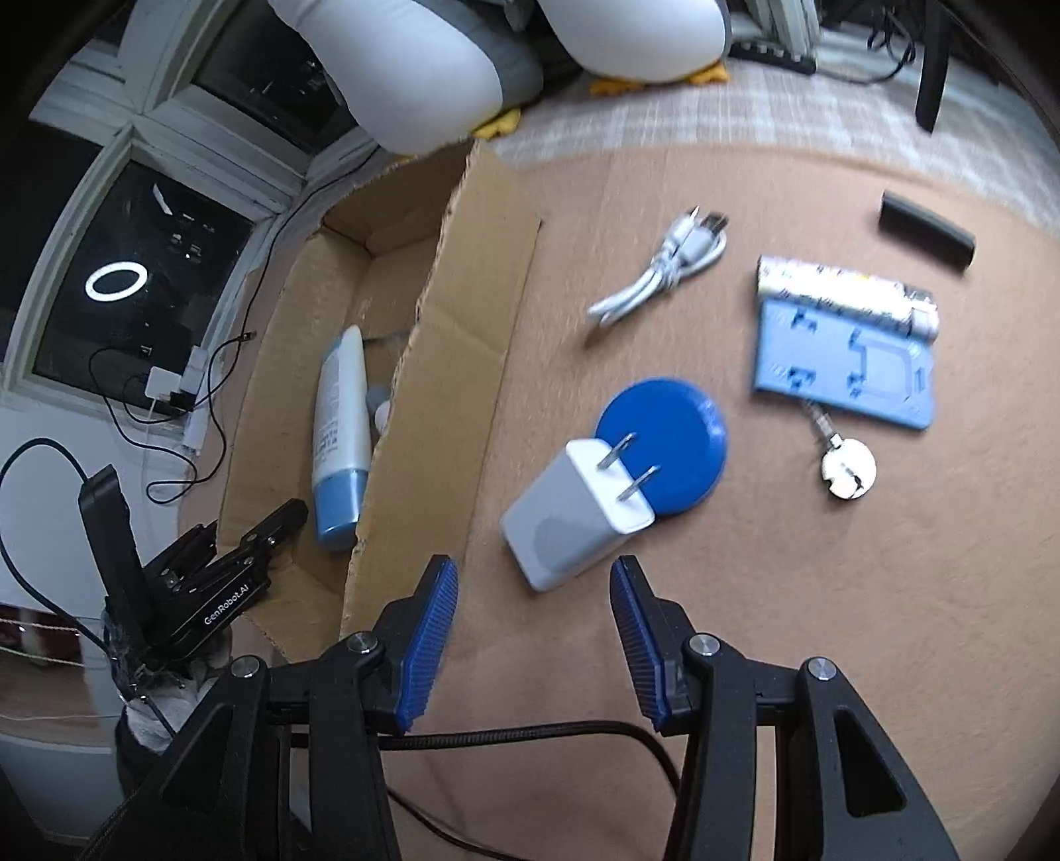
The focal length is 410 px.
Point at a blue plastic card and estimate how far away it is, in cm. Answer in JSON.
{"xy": [847, 365], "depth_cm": 11.4}
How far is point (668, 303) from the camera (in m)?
0.160
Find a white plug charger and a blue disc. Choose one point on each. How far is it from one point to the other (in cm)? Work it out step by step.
White plug charger: pixel (576, 522), depth ≈ 12.8 cm
Blue disc: pixel (670, 451), depth ≈ 13.7 cm
Difference in the image plane ≈ 4.1 cm
Depth difference = 13.7 - 12.8 = 0.9 cm
Total distance = sqrt(difference in the image plane^2 + depth difference^2) = sqrt(4.1^2 + 0.9^2) = 4.2 cm
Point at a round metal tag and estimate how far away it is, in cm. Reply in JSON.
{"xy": [847, 470], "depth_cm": 11.1}
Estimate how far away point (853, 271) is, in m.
0.119
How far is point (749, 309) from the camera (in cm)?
14.2
